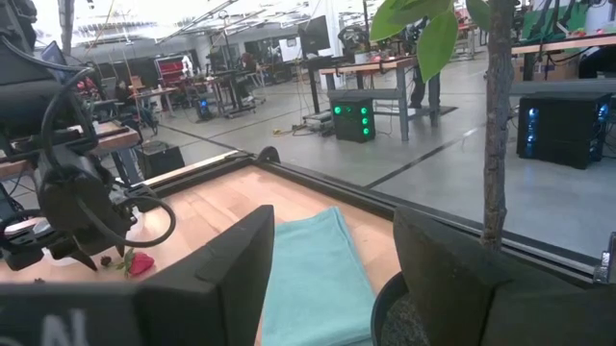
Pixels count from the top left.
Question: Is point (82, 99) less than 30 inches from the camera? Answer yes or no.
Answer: Yes

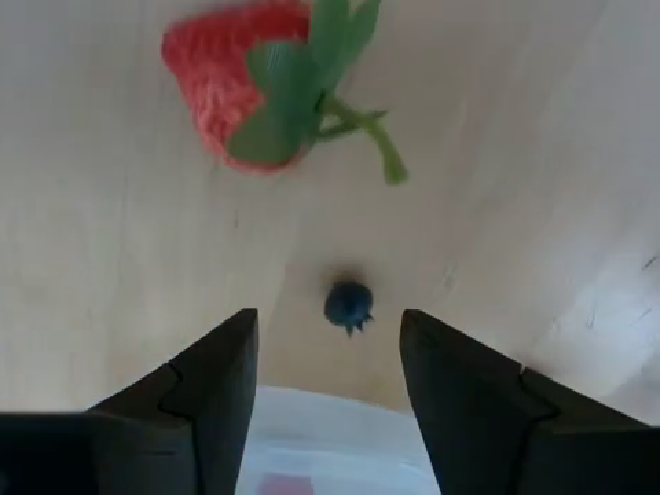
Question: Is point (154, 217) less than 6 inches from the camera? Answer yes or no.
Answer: Yes

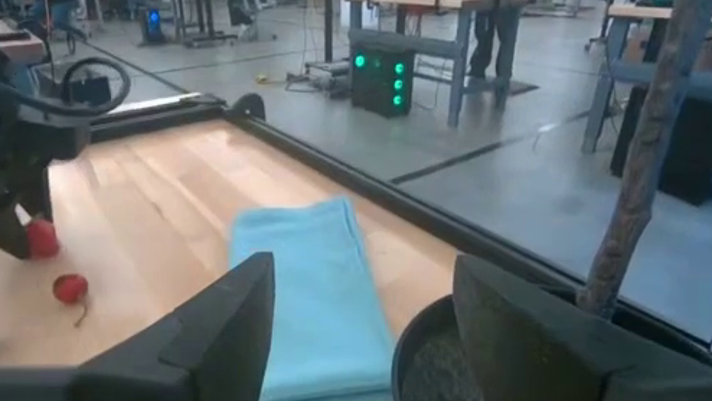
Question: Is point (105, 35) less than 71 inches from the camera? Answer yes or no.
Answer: No

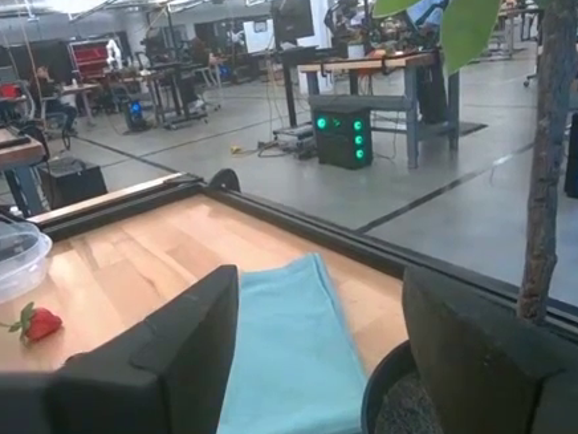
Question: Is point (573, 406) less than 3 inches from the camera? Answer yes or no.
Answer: Yes

